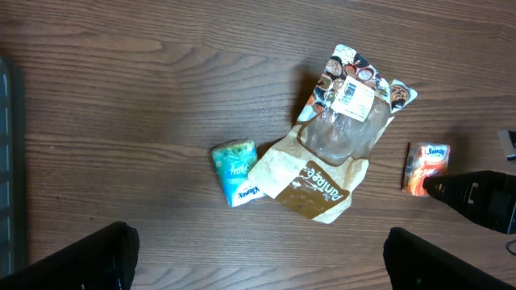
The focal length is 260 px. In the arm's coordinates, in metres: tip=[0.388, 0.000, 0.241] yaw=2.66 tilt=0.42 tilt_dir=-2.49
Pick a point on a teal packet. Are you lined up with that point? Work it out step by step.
Teal packet: at (235, 157)
Where the gripper would land: (223, 160)
Gap right in the picture ~ 0.014 m
Gap up in the picture ~ 0.004 m
Picture right, in the arm's axes = (cos(yaw), sin(yaw)) = (cos(2.66), sin(2.66)) = (-0.886, 0.463)
Picture up, in the arm's axes = (-sin(yaw), cos(yaw)) = (-0.463, -0.886)
Move = gap right * picture right + gap up * picture up = 0.014 * (-0.886, 0.463) + 0.004 * (-0.463, -0.886) = (-0.014, 0.003) m
New position = tip + move = (0.388, 0.000) + (-0.014, 0.003) = (0.374, 0.003) m
Distance to move = sqrt((-0.014)**2 + 0.003**2) = 0.014 m
Lined up (within 0.02 m)? 0.014 < 0.02, so yes
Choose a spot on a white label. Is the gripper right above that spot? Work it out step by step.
White label: at (351, 104)
Where the gripper would land: (223, 160)
Gap right in the picture ~ 0.141 m
Gap up in the picture ~ 0.066 m
Picture right, in the arm's axes = (cos(yaw), sin(yaw)) = (cos(2.66), sin(2.66)) = (-0.886, 0.463)
Picture up, in the arm's axes = (-sin(yaw), cos(yaw)) = (-0.463, -0.886)
Move = gap right * picture right + gap up * picture up = 0.141 * (-0.886, 0.463) + 0.066 * (-0.463, -0.886) = (-0.155, 0.007) m
New position = tip + move = (0.388, 0.000) + (-0.155, 0.007) = (0.233, 0.007) m
Distance to move = sqrt((-0.155)**2 + 0.007**2) = 0.155 m
Lined up (within 0.02 m)? 0.155 >= 0.02, so no
